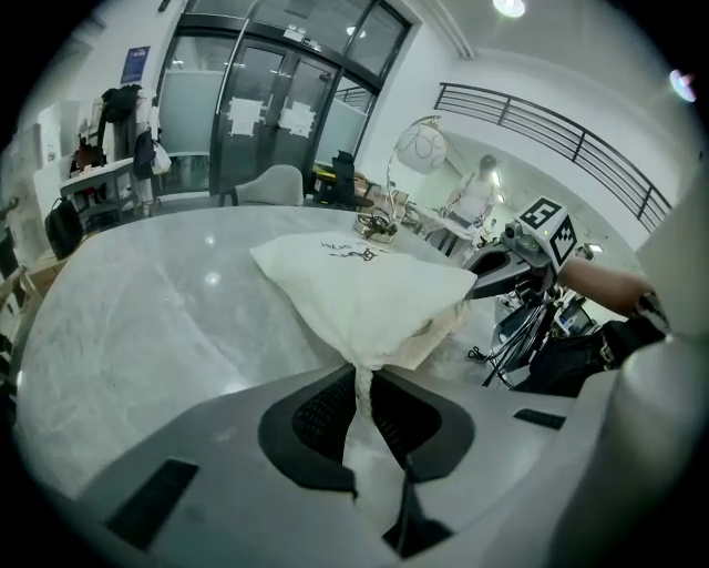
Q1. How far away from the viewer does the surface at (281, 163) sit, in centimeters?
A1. 232.0 cm

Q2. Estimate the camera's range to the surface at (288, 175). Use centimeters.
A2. 91.3 cm

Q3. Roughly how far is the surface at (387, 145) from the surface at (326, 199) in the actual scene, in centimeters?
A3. 168.3 cm

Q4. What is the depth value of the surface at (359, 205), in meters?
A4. 2.448 m

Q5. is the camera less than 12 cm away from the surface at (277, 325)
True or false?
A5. false

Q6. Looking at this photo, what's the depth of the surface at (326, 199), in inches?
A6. 116.2 in

